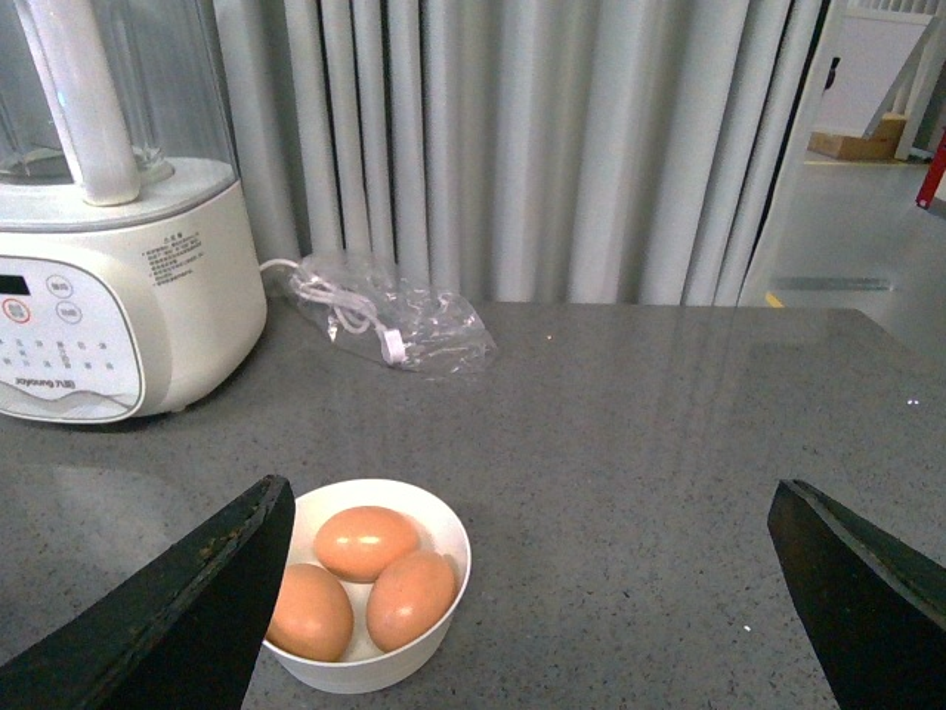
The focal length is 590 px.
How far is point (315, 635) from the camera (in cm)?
27.9
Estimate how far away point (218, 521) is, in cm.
8.4
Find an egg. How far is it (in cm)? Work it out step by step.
Location: (314, 620)
Endpoints: (303, 655), (327, 571)
Span in pixels = √((327 - 303)² + (655 - 571)²) = 87 px
True span ≈ 4.3 cm
Distance = focal length × true span / span in pixels = 590 × 4.3 / 87 = 29.2 cm
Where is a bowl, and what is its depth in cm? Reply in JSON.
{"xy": [365, 669], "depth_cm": 26.7}
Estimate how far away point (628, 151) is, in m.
0.606
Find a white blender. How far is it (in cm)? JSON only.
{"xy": [133, 302], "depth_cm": 40.3}
